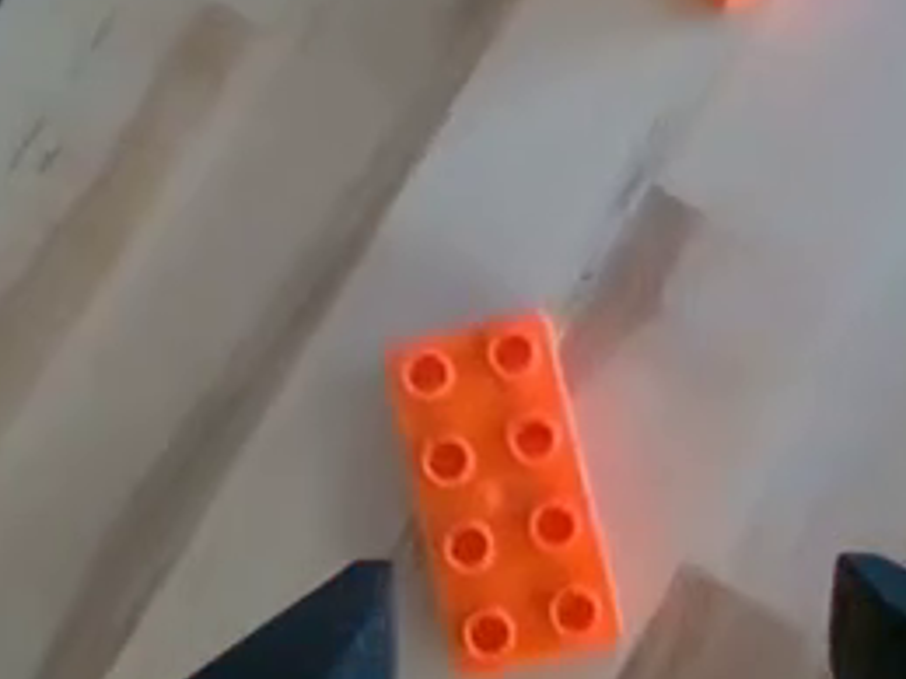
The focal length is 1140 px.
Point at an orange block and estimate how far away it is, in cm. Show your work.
Location: (477, 390)
Edges: (464, 331), (540, 658)
Size in the image = √((540 - 464)² + (658 - 331)²) = 336 px
Real size ≈ 6.3 cm
Distance from the camera = focal length × real size / size in the image = 1140 × 6.3 / 336 = 21.4 cm
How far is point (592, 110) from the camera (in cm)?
23.4
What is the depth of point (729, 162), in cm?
23.3
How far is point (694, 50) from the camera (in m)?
0.235
